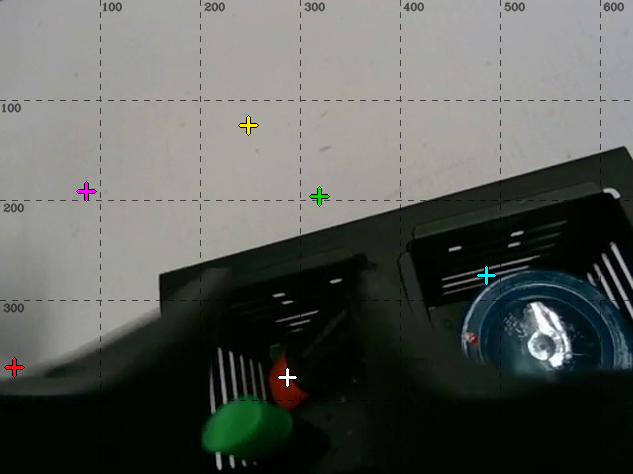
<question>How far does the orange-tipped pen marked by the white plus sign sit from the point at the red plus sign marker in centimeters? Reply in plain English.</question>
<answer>They're about 23.5cm apart.</answer>
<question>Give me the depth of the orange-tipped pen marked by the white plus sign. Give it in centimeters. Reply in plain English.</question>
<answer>Looks like 25.5cm.</answer>
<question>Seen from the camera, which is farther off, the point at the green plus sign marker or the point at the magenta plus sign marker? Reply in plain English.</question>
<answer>The point at the magenta plus sign marker is the more distant one.</answer>
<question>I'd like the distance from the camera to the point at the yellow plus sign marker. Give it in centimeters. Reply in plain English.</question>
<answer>Close to 39.1cm.</answer>
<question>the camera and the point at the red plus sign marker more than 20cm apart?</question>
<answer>Yep</answer>
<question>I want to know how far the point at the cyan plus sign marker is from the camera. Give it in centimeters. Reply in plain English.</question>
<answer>Depth: 22.1cm.</answer>
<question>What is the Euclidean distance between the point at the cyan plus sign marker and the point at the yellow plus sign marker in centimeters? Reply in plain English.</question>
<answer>Straight line: 23.7cm.</answer>
